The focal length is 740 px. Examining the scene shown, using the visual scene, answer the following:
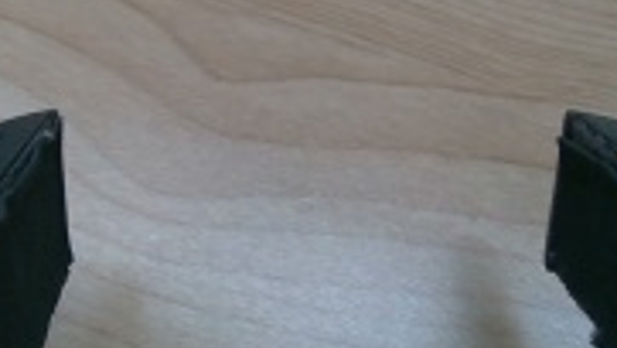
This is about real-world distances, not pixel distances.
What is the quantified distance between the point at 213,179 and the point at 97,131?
23 mm

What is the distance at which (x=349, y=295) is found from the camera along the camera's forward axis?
4.82 inches

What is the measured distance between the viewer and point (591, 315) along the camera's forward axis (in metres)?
0.09

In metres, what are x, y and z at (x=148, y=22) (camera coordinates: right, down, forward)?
(-0.031, -0.030, 0.141)

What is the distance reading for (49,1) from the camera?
0.14 meters

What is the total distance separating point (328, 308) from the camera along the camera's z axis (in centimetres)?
12.1

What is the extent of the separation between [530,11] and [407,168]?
4.3 centimetres

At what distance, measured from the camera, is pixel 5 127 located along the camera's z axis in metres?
0.09

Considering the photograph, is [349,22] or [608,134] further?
[349,22]

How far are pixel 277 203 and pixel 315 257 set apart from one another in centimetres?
1.1

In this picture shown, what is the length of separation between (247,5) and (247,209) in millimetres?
43

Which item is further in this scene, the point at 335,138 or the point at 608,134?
the point at 335,138

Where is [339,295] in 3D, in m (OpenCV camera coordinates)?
(0.005, 0.019, 0.122)

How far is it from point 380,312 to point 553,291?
0.093ft

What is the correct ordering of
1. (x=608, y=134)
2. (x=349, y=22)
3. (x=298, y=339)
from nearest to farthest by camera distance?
(x=608, y=134), (x=298, y=339), (x=349, y=22)

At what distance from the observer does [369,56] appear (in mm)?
140

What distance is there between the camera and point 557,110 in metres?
0.14

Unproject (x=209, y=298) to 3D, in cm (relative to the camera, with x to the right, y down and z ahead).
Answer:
(-1.6, 2.0, 12.1)

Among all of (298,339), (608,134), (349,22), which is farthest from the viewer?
(349,22)

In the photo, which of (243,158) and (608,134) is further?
(243,158)

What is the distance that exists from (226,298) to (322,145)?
0.105ft

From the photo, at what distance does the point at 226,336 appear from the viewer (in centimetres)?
11.9

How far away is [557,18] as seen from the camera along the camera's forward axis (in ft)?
0.48
